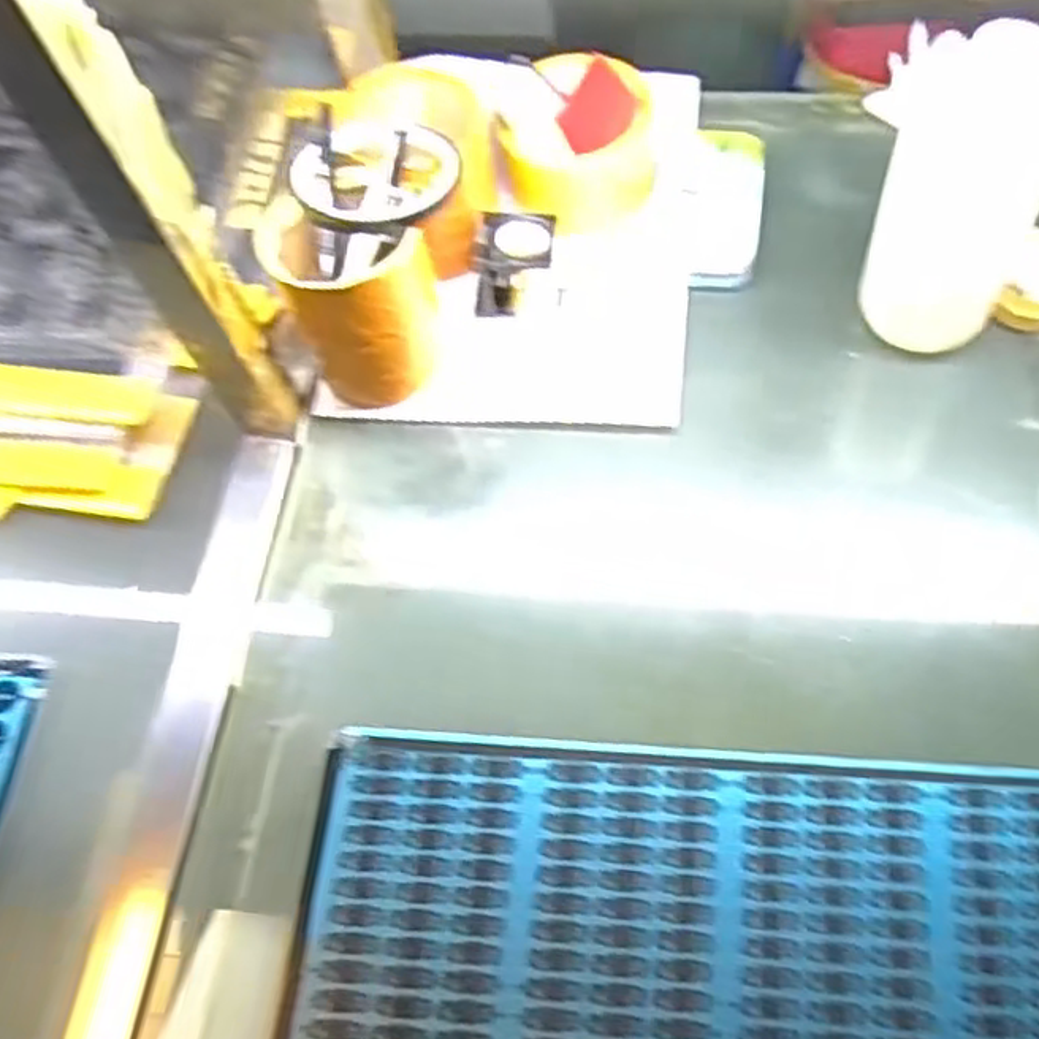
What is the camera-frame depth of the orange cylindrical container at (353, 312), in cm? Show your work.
Edges: (283, 194), (399, 404)
Physical size parallel to the image plane ≈ 13.2 cm
Size in the image = √((399 - 283)² + (404 - 194)²) = 240 px
Focal length ≈ 960 px
Distance = focal length × physical size / size in the image = 960 × 13.2 / 240 = 52.8 cm
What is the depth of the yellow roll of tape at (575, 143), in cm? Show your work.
Edges: (575, 53), (575, 232)
Physical size parallel to the image plane ≈ 11.2 cm
Size in the image = 232 - 53 = 179 px
Distance = focal length × physical size / size in the image = 960 × 11.2 / 179 = 60.1 cm
